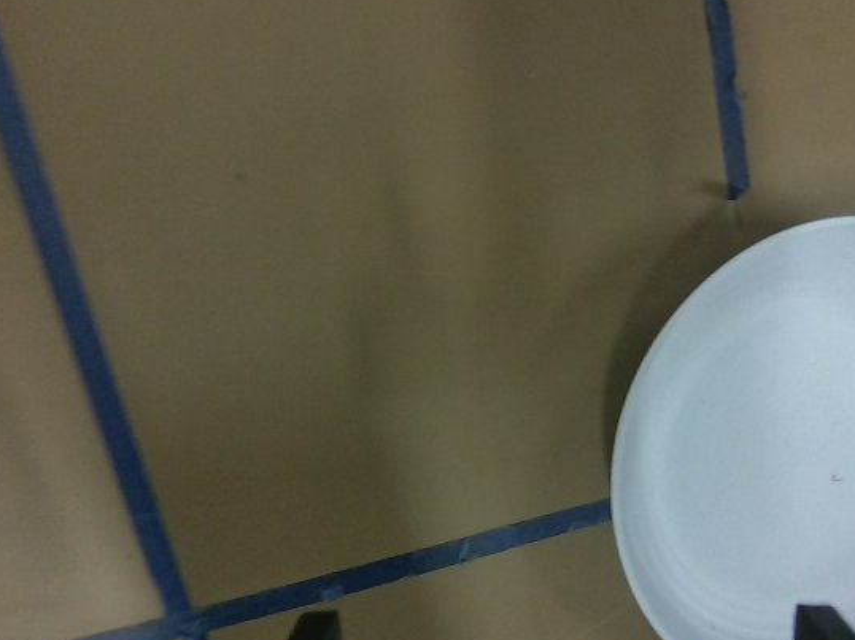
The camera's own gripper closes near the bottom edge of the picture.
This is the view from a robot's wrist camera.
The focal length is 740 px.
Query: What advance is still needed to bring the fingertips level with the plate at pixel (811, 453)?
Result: around 15.9 cm
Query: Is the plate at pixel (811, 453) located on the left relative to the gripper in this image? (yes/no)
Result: no
